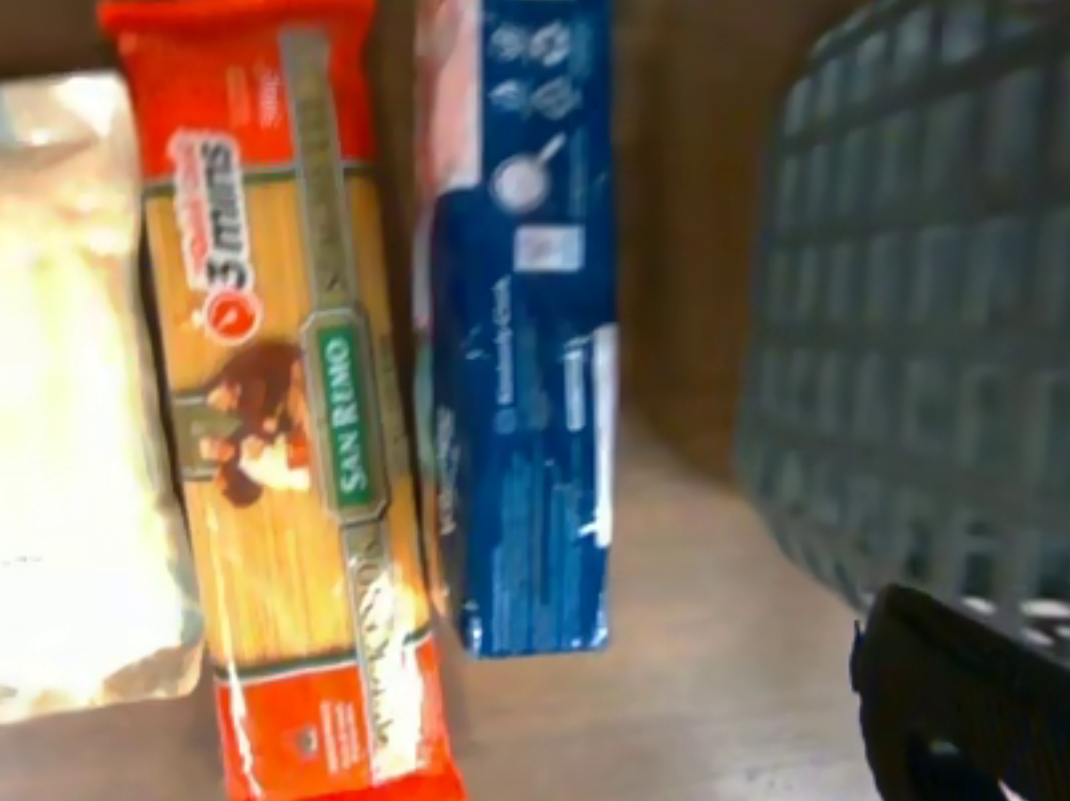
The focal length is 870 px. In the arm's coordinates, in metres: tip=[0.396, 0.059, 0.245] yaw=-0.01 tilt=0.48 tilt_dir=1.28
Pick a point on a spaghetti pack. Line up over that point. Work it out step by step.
Spaghetti pack: at (299, 387)
Going straight down, the gripper lands at: (345, 425)
Error right in the picture ≈ -0.017 m
Error up in the picture ≈ 0.015 m
Picture right, in the arm's axes = (cos(yaw), sin(yaw)) = (cos(-0.01), sin(-0.01)) = (1.000, -0.010)
Picture up, in the arm's axes = (-sin(yaw), cos(yaw)) = (0.010, 1.000)
Move = error right · picture right + error up · picture up = -0.017 · (1.000, -0.010) + 0.015 · (0.010, 1.000) = (-0.017, 0.015) m
Goal = tip + move = (0.396, 0.059) + (-0.017, 0.015) = (0.379, 0.074) m
Distance to move = √((-0.017)² + 0.015²) = 0.023 m
Lined up before the move (within 0.02 m)? 0.023 ≥ 0.02, so no
